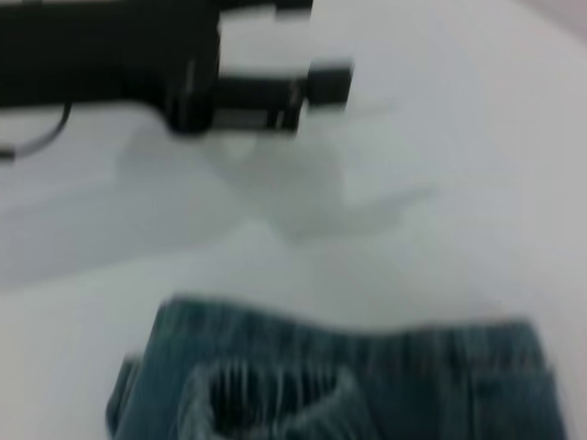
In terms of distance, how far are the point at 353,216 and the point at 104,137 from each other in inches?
6.32

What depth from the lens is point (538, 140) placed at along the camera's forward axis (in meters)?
0.423

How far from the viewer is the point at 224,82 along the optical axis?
1.065 feet

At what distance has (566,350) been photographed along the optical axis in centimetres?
35.8

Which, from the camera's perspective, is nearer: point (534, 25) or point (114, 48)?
point (114, 48)

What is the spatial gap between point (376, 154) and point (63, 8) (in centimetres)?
19.4

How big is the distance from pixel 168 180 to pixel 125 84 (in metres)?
0.128

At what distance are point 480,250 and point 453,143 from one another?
0.071 metres

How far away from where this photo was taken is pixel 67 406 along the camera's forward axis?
35.2cm

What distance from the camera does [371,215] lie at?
0.414 metres

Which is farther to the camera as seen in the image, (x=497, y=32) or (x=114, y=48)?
(x=497, y=32)

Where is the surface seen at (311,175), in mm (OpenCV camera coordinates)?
(10, -25, 433)

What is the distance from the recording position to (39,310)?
38.8 cm

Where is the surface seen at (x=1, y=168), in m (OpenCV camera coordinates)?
(-0.172, -0.030, 0.450)

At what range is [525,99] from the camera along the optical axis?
44.1 centimetres

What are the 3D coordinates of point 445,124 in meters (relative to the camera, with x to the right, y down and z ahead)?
(0.087, -0.054, 0.440)

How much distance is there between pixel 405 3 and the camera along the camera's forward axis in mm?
504

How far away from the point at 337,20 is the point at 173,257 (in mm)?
202

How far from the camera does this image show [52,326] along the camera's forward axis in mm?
380

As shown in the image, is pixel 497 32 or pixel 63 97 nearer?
pixel 63 97

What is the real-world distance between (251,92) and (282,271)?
10.8cm
